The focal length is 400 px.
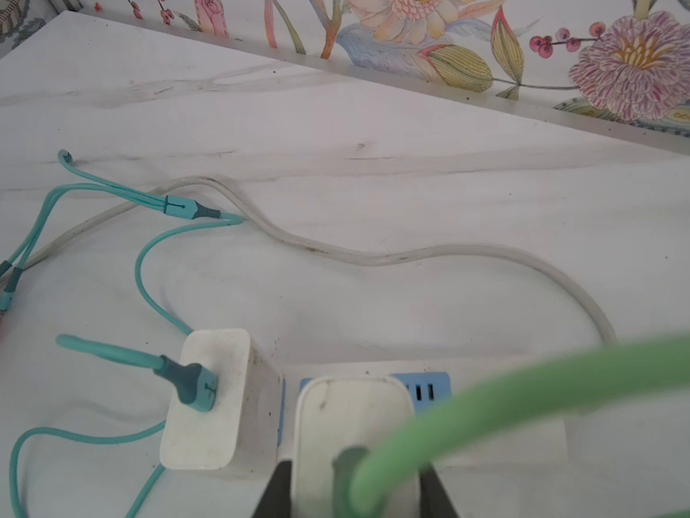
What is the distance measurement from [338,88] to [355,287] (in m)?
0.205

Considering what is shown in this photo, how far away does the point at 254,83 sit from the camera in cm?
41.0

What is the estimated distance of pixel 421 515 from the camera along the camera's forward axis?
74 mm

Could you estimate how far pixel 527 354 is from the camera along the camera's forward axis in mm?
236

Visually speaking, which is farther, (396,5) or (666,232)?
(396,5)

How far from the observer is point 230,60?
43.6cm

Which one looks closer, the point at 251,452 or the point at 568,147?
the point at 251,452

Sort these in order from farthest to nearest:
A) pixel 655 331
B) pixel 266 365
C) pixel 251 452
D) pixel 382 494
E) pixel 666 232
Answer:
pixel 666 232
pixel 655 331
pixel 266 365
pixel 251 452
pixel 382 494

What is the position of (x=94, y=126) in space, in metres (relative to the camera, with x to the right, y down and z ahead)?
(-0.254, -0.124, 0.410)

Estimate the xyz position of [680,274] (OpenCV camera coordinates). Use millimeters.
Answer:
(213, 9, 246)

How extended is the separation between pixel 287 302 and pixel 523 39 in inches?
10.85

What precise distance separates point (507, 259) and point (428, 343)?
0.079 meters

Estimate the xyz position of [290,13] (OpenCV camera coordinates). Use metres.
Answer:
(-0.057, -0.237, 0.417)

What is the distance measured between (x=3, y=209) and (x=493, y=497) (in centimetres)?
44.8

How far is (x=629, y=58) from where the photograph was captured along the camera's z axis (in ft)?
0.986

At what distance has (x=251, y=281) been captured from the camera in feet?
0.954

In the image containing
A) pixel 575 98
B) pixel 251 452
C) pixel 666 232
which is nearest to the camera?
pixel 251 452

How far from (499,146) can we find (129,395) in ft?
1.049

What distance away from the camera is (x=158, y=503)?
8.88 inches

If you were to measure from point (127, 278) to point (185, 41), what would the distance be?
29.6cm

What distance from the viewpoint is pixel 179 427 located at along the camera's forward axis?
161mm

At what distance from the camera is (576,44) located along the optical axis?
31.0 cm
